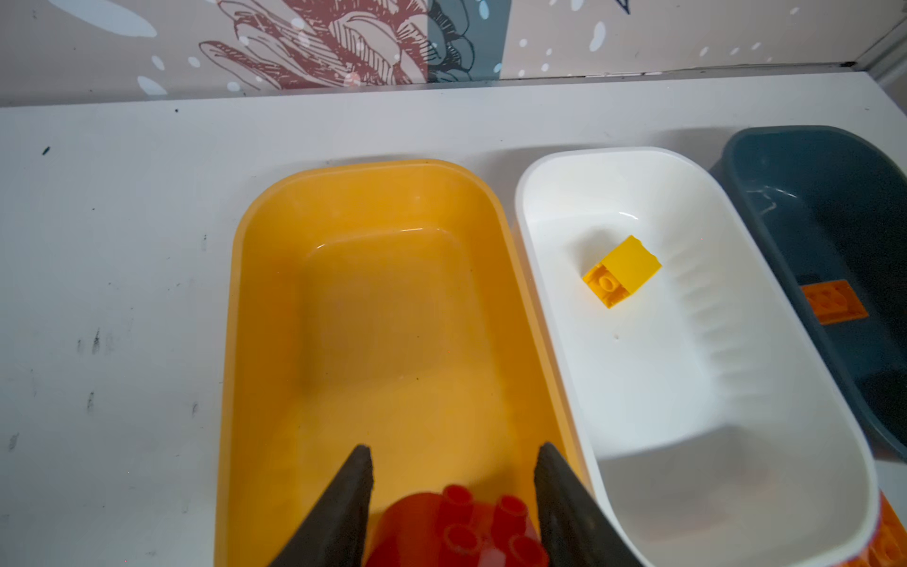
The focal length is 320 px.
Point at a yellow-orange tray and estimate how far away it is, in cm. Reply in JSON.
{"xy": [382, 320], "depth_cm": 23.5}
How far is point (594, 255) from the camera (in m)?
0.275
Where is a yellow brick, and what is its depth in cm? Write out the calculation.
Location: (623, 270)
Edge pixels: (607, 255), (637, 289)
Size in the image = √((637 - 607)² + (289 - 255)²) = 45 px
Actual size ≈ 3.2 cm
Distance = focal length · actual size / size in the image = 320 · 3.2 / 45 = 22.8 cm
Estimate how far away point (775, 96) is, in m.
0.394
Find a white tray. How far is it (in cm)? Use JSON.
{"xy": [687, 392], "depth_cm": 23.8}
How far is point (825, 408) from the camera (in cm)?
18.4
